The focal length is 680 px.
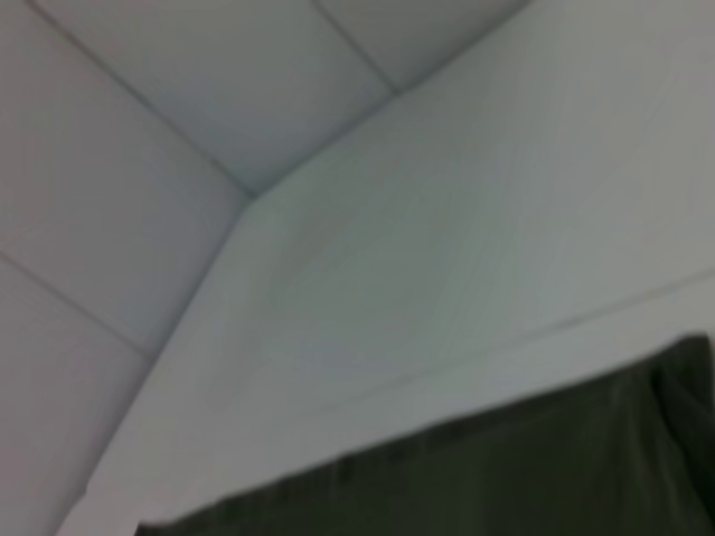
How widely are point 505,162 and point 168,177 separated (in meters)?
0.716

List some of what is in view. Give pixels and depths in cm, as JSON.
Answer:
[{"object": "pale panelled wall", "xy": [132, 124], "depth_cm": 114.3}]

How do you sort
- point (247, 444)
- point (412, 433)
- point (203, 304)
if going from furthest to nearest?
point (203, 304) > point (247, 444) > point (412, 433)

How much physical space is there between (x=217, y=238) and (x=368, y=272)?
1.908 feet

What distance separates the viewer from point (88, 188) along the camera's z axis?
1051 millimetres

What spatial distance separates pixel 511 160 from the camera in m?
0.593

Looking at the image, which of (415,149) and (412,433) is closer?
(412,433)

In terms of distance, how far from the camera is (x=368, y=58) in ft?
3.146

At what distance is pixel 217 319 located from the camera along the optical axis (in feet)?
3.022

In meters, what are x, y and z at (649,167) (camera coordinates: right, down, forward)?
(0.189, -0.065, 0.442)

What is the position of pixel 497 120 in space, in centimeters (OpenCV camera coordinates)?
(13.9, -14.7, 67.4)

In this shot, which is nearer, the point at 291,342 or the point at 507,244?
the point at 507,244

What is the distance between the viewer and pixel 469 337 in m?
0.462

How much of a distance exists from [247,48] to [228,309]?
0.395 meters

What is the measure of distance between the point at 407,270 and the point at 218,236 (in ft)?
2.135

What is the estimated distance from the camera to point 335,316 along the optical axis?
0.645 metres

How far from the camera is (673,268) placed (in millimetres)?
367

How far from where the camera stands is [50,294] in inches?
37.62
